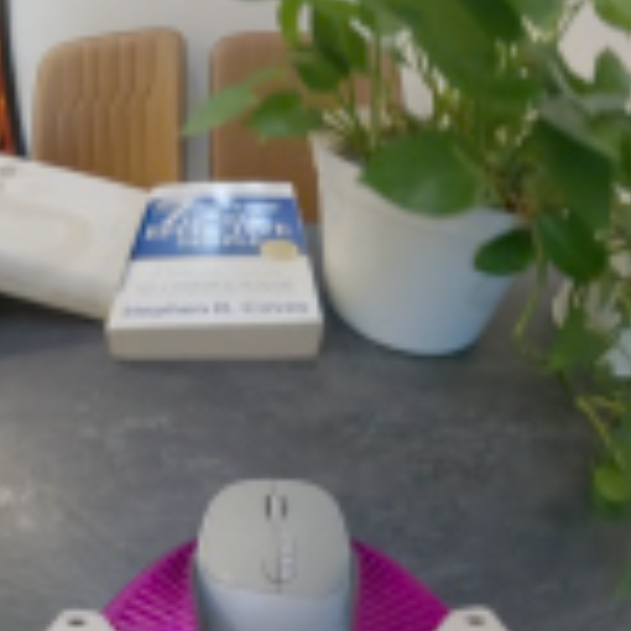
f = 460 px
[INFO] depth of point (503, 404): 0.30 metres
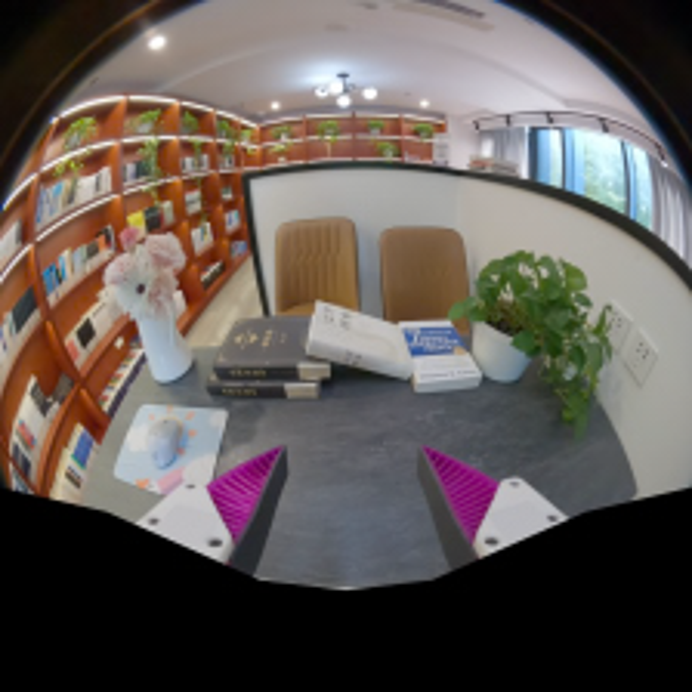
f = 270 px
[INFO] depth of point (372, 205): 1.26 metres
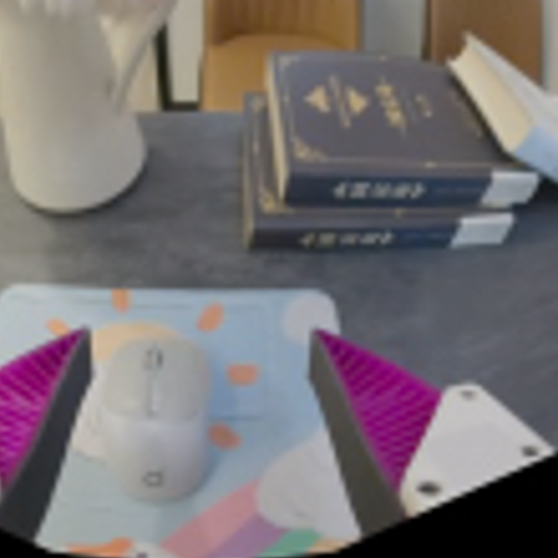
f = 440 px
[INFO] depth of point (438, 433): 0.10 metres
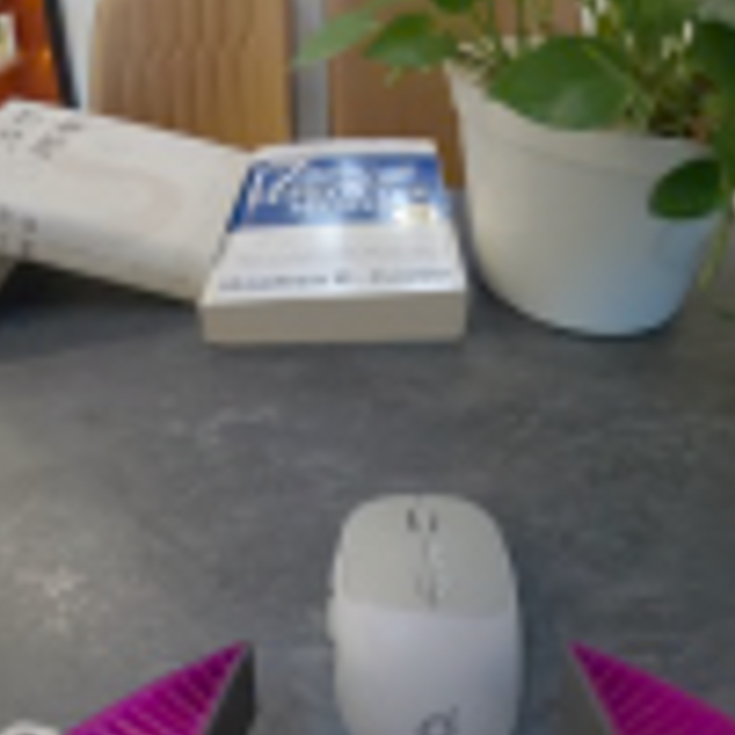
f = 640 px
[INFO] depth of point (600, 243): 0.30 metres
